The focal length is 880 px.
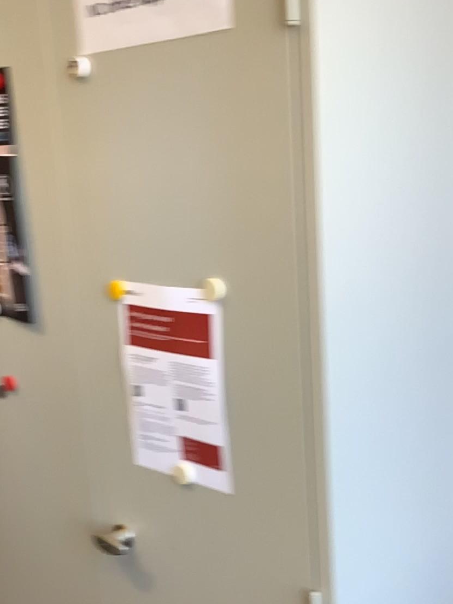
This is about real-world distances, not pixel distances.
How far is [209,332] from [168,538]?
15.9 inches

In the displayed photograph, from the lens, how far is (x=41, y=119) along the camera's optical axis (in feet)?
4.63

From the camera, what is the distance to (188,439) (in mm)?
1222

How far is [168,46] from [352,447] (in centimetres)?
57

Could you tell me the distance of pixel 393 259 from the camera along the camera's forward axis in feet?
3.76

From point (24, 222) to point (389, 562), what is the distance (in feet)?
2.67

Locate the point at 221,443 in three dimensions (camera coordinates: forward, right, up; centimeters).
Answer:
(119, -1, -19)

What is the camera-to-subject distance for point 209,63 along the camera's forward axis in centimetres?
110

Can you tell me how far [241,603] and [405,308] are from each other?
1.63ft

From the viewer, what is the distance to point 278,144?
1070 millimetres

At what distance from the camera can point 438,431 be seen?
126 centimetres

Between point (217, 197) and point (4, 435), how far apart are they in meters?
0.80

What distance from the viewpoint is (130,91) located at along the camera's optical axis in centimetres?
122

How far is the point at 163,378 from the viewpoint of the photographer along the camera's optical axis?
1273 mm

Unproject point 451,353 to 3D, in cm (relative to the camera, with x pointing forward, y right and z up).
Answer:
(127, 32, -7)

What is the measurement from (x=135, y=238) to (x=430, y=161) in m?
0.42

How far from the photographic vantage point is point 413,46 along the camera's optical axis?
1.13 metres

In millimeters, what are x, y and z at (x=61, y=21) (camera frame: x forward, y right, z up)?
(1338, -250, 424)
